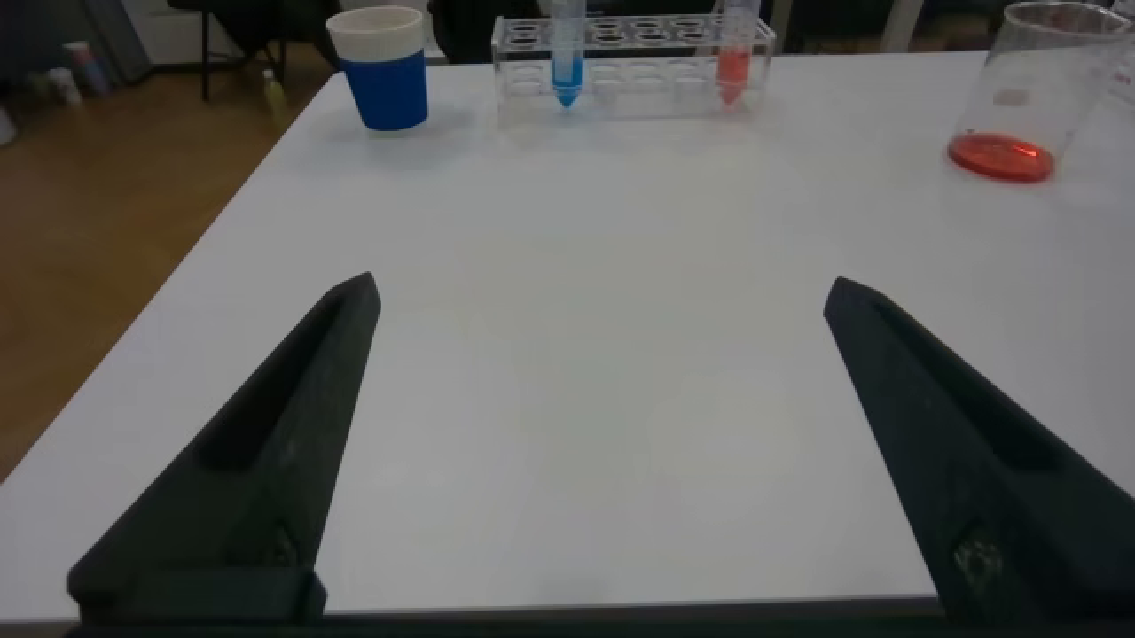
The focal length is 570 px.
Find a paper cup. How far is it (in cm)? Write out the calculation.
Location: (376, 32)
Edge pixels: (343, 70), (424, 66)
Size in the image = sqrt((424 - 343)**2 + (70 - 66)**2) = 81 px
Actual size ~ 6.7 cm
Depth = focal length * actual size / size in the image = 570 * 6.7 / 81 = 47.1 cm
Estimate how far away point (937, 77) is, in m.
0.583
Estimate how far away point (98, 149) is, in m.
2.151
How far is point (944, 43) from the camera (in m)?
2.762
